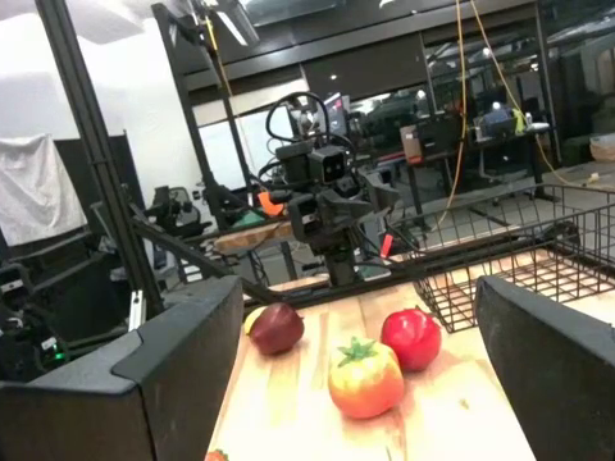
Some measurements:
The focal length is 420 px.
Give the depth of the surface at (118, 87) relative to the camera.
Options: 5.3 feet | 11.4 feet
11.4 feet
Could you work out the distance between the surface at (434, 160) and the surface at (112, 80)?
Options: 9.7 feet | 4.7 feet
9.7 feet
How much distance separates the camera from the surface at (13, 88)?
Options: 21.3 feet | 5.4 feet | 10.7 feet
10.7 feet
Tell me how far into the scene the surface at (112, 80) sits, measured from the camera.
Options: 22.2 feet | 11.4 feet
11.4 feet
Is the distance from the camera to the surface at (171, 168) greater than the distance to the surface at (223, 242)?
Options: Yes | No
Yes
Is the surface at (178, 110) or the surface at (434, 160) the nearer one?
Options: the surface at (434, 160) | the surface at (178, 110)
the surface at (178, 110)
how far between the surface at (118, 87) and the surface at (178, 110)
Options: 1.1 feet | 1.7 feet
1.7 feet
